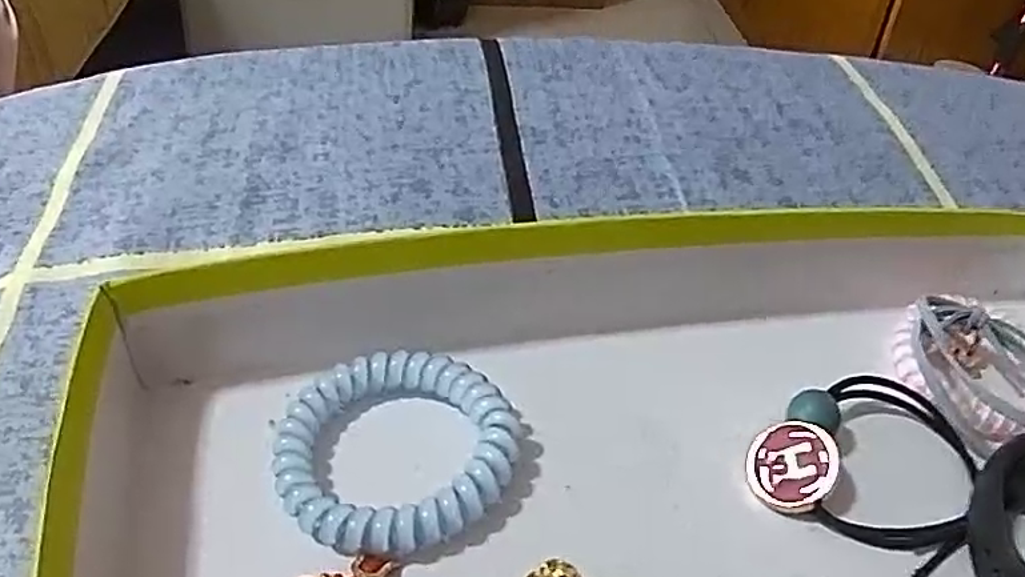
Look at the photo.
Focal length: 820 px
To get the round charm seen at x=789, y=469 to the horizontal middle of the wrist-camera image, which way does it need to be moved sideways?
=> Left
Is the round charm wider than a width of 0.0099 meters?
=> Yes
